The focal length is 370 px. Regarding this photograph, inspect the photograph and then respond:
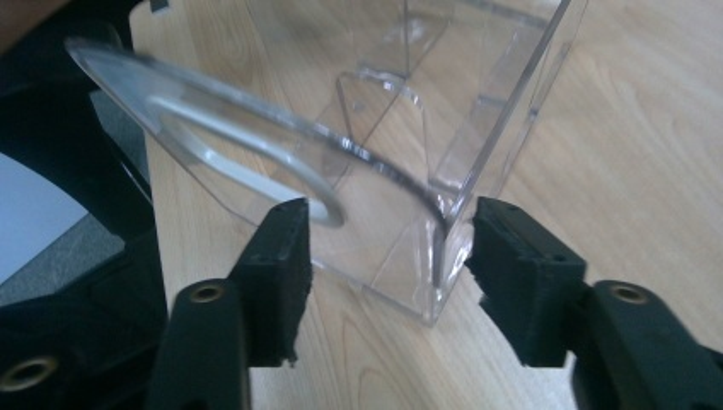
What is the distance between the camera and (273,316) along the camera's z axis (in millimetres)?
70

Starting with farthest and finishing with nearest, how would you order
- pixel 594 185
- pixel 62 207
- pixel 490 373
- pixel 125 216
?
pixel 62 207, pixel 125 216, pixel 594 185, pixel 490 373

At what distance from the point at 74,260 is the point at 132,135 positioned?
0.449 metres

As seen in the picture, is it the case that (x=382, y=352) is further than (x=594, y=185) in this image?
No

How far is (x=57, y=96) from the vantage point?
0.313 m

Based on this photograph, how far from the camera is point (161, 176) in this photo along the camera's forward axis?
28.6 centimetres

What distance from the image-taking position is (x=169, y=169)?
288mm

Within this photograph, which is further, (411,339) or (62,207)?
(62,207)

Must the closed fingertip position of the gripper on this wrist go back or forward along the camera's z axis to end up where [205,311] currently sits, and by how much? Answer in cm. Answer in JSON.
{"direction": "back", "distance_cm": 5.0}

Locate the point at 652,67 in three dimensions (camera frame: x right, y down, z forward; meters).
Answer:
(0.199, -0.093, 0.251)

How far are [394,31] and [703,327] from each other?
286mm

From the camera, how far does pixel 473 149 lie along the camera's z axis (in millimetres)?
248

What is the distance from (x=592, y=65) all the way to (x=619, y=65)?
17 millimetres

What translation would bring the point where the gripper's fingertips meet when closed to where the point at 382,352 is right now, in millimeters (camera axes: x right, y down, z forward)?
(3, 71, 81)

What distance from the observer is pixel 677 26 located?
265 millimetres

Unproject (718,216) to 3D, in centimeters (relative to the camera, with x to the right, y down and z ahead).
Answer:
(19.0, 0.6, 19.6)

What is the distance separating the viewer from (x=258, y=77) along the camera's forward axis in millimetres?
323

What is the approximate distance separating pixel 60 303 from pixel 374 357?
0.299m

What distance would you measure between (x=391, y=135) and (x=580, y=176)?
0.123 metres

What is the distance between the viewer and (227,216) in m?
0.255

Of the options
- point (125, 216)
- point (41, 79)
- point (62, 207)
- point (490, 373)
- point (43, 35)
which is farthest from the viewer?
point (62, 207)

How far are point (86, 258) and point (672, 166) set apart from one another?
125.7cm

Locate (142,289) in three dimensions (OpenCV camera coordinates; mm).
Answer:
(-201, 78, 339)

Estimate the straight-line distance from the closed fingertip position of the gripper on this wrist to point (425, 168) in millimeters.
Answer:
142

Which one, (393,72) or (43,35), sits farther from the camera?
(43,35)

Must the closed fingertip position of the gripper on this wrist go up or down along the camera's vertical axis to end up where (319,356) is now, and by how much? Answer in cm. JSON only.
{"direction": "down", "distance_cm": 7.4}

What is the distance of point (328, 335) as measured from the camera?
0.664 ft
